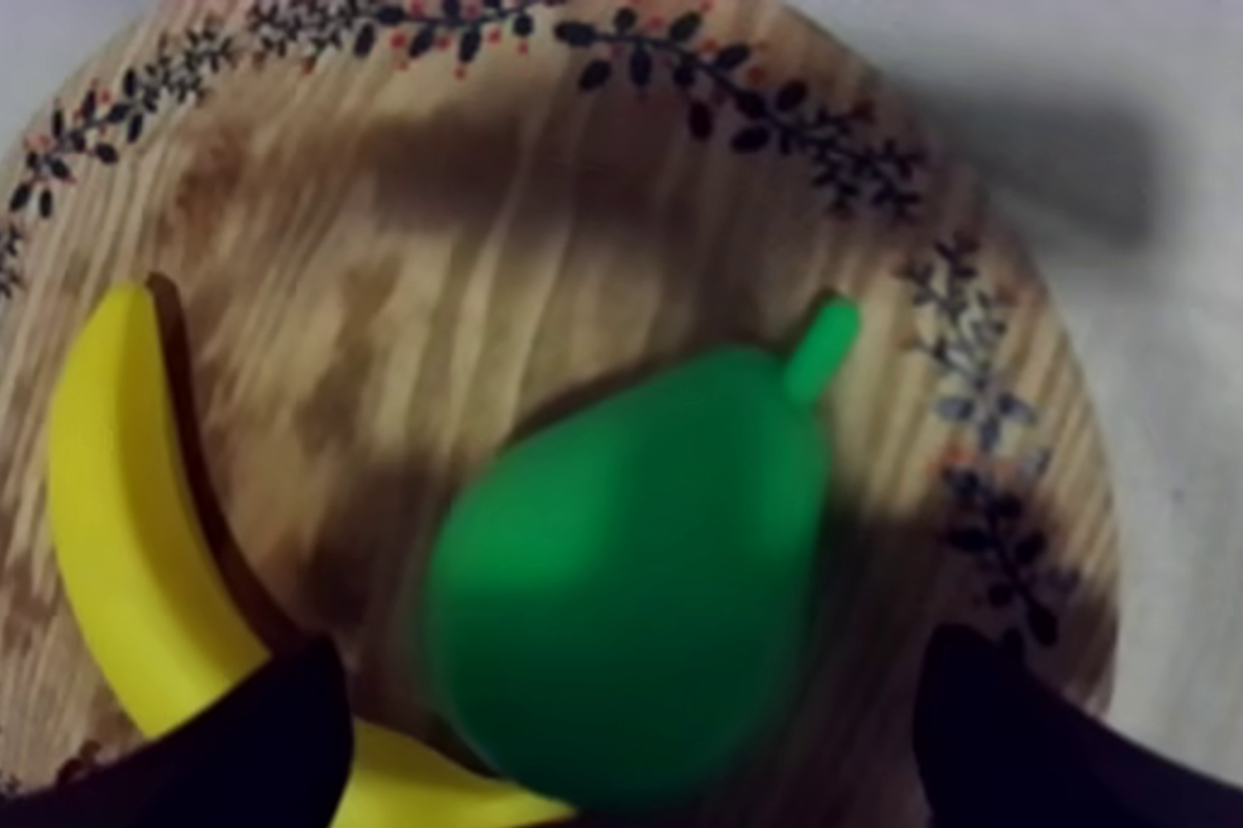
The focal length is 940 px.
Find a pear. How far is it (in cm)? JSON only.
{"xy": [629, 581], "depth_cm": 13.4}
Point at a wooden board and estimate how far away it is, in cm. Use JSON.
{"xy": [511, 220], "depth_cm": 18.1}
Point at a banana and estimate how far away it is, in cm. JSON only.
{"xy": [124, 557], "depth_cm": 16.3}
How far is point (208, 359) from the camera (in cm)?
19.3
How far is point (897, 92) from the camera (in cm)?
16.3
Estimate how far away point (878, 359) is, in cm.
16.9
